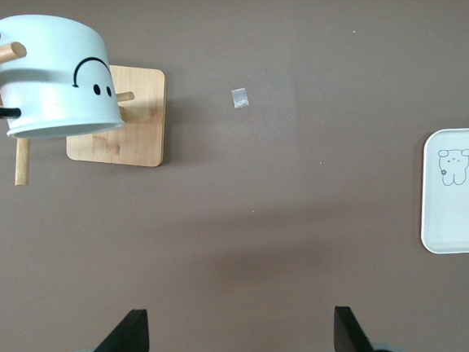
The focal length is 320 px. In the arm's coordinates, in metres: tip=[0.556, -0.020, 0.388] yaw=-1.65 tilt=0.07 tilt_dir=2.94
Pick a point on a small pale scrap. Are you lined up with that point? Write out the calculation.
Small pale scrap: at (239, 94)
Spot straight below the gripper: (259, 194)
Offset right in the picture ~ -0.030 m
Offset up in the picture ~ 0.170 m
Picture right, in the arm's axes = (cos(yaw), sin(yaw)) = (cos(-1.65), sin(-1.65)) = (-0.079, -0.997)
Picture up, in the arm's axes = (-sin(yaw), cos(yaw)) = (0.997, -0.079)
Move = offset right * picture right + offset up * picture up = -0.030 * (-0.079, -0.997) + 0.170 * (0.997, -0.079) = (0.172, 0.016) m
Target = tip + move = (0.556, -0.020) + (0.172, 0.016) = (0.728, -0.004) m
Length of the move = sqrt(0.172**2 + 0.016**2) = 0.173 m
Lined up (within 0.02 m)? 0.173 >= 0.02, so no
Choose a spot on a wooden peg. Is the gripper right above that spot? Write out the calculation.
Wooden peg: at (17, 47)
Spot straight below the gripper: (259, 194)
Offset right in the picture ~ -0.149 m
Offset up in the picture ~ 0.153 m
Picture right, in the arm's axes = (cos(yaw), sin(yaw)) = (cos(-1.65), sin(-1.65)) = (-0.079, -0.997)
Picture up, in the arm's axes = (-sin(yaw), cos(yaw)) = (0.997, -0.079)
Move = offset right * picture right + offset up * picture up = -0.149 * (-0.079, -0.997) + 0.153 * (0.997, -0.079) = (0.164, 0.136) m
Target = tip + move = (0.556, -0.020) + (0.164, 0.136) = (0.720, 0.116) m
Length of the move = sqrt(0.164**2 + 0.136**2) = 0.213 m
Lined up (within 0.02 m)? 0.213 >= 0.02, so no
